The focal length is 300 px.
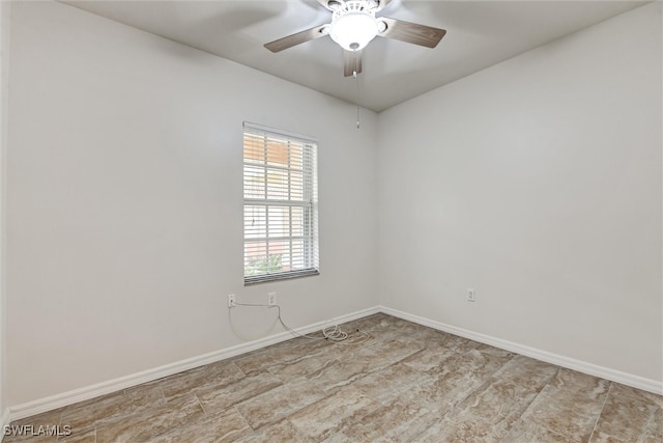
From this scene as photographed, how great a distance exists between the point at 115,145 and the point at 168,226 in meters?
0.66

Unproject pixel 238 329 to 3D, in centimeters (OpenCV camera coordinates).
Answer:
(-82, 96, 270)

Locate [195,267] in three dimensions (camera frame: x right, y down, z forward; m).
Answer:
(-1.11, 0.37, 2.47)

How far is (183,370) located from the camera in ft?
7.82

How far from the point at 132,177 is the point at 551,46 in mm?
3393

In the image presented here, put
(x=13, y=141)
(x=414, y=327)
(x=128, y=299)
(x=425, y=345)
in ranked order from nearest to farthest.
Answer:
(x=13, y=141)
(x=128, y=299)
(x=425, y=345)
(x=414, y=327)

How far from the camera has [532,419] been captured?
1779mm

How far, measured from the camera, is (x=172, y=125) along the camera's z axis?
237cm

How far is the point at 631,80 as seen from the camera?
212 cm

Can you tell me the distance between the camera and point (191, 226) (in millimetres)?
2449

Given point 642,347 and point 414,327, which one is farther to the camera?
point 414,327

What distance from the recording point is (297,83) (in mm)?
3117

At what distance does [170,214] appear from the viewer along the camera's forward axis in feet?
7.72

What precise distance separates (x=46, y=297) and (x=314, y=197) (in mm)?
2247

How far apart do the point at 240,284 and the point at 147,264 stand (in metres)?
0.76

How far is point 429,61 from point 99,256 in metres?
3.03

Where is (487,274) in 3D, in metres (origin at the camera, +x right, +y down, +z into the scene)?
(1.47, 0.50, 2.88)

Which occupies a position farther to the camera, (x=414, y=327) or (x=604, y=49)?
(x=414, y=327)

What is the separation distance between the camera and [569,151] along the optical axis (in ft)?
7.78

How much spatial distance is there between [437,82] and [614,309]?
2456 millimetres

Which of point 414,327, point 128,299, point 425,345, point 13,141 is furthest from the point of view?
point 414,327

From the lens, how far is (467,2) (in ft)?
6.58

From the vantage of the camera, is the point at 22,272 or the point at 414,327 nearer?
the point at 22,272
